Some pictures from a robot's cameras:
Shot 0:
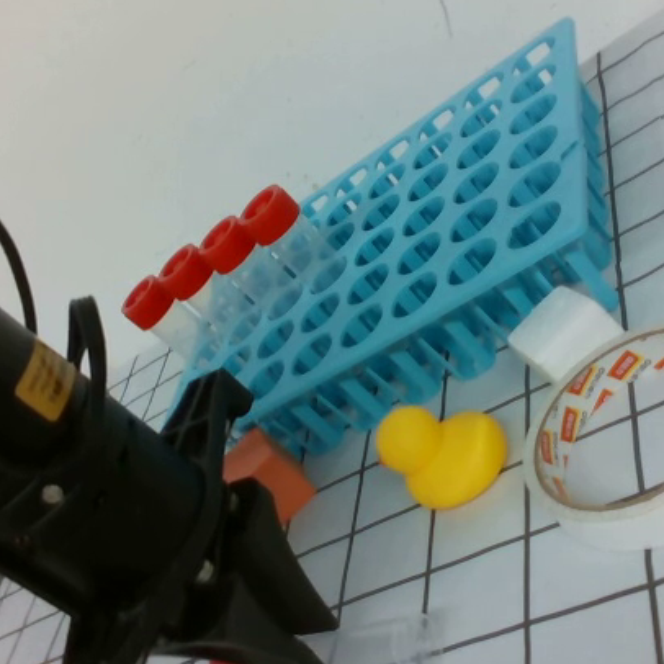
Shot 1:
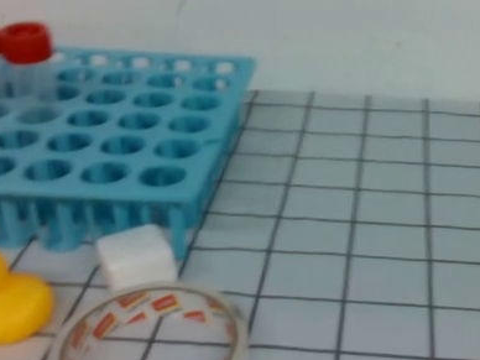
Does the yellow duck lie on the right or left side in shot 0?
Right.
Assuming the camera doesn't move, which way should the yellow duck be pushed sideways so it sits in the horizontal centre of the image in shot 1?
Right.
